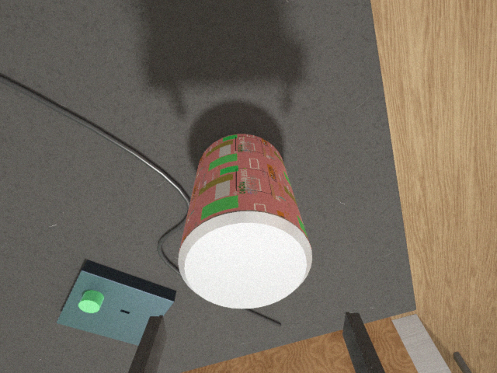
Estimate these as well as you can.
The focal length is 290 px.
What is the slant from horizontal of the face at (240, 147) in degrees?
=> approx. 90°
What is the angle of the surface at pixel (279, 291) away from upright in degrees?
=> approx. 90°
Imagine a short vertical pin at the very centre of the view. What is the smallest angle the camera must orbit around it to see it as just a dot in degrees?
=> approx. 32°
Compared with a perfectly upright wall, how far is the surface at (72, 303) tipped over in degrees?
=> approx. 90°
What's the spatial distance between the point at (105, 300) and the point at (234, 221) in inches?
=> approx. 10 inches
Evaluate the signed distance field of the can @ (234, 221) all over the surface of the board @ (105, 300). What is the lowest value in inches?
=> approx. 5 inches
